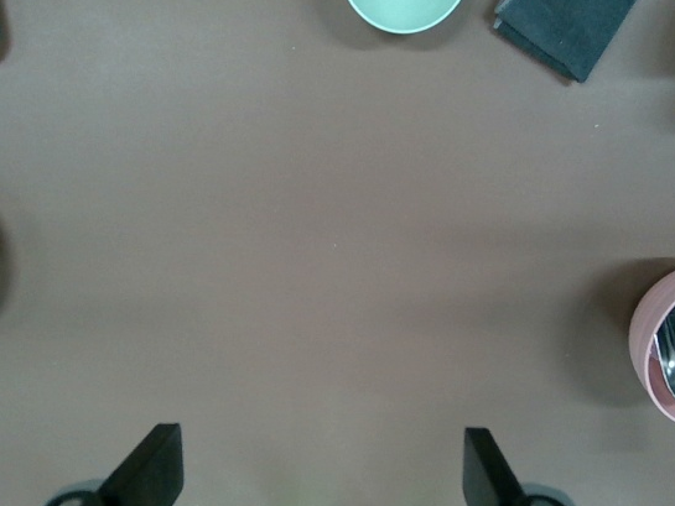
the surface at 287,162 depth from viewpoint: 523 millimeters.
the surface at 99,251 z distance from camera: 554 millimeters.
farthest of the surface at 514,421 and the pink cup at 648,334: The surface at 514,421.
